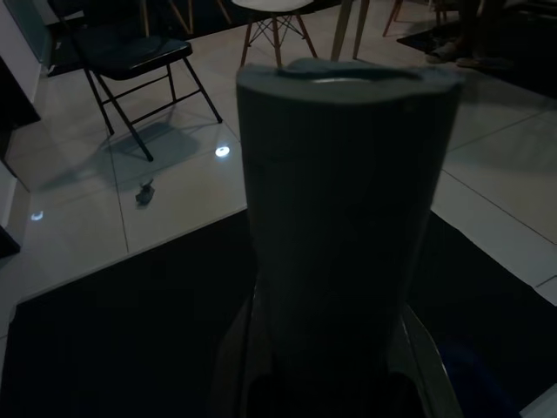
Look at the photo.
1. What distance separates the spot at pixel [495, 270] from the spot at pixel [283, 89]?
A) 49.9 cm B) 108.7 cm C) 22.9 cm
B
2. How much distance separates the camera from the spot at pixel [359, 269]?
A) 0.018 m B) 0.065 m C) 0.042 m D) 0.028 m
B
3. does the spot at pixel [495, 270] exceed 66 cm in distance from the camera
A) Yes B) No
A
